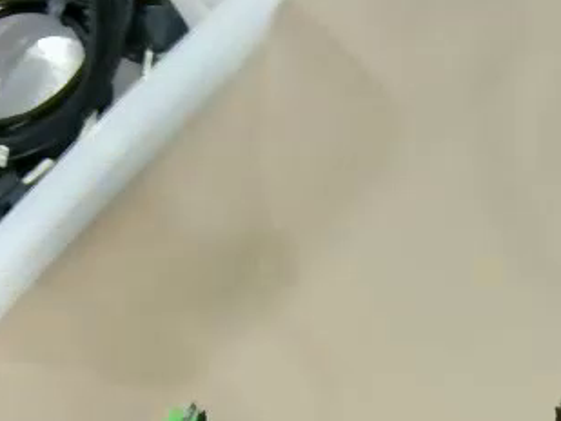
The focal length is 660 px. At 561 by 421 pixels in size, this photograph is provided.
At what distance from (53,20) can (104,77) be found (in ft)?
0.318

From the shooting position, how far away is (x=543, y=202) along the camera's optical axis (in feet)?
1.265

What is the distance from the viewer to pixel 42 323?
1.214ft

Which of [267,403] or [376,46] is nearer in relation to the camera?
[267,403]

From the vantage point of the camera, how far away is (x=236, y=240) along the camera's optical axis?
380 millimetres

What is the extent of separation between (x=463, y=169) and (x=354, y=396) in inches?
5.96

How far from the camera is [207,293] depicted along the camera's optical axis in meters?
0.374

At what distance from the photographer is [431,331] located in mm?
370

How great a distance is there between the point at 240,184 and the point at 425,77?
0.134m

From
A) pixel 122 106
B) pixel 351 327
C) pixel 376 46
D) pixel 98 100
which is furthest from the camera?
pixel 376 46

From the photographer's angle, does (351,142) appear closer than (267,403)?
No

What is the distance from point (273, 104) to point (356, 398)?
0.181m

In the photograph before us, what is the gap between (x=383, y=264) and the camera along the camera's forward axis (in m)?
0.378

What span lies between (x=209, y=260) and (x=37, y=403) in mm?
135

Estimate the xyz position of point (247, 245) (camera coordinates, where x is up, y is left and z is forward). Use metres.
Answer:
(-0.020, 0.019, 0.380)

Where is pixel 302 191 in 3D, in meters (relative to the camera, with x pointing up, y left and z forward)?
(0.011, -0.013, 0.386)

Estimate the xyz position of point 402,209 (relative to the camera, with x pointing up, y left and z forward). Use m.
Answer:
(0.001, -0.072, 0.384)

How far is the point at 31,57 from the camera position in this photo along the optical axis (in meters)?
0.393

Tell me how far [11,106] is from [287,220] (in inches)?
7.35

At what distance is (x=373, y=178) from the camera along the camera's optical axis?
388 mm

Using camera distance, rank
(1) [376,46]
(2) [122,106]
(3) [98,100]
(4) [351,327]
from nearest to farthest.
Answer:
(2) [122,106]
(3) [98,100]
(4) [351,327]
(1) [376,46]

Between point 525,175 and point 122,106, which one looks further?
point 525,175

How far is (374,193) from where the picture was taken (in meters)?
0.386
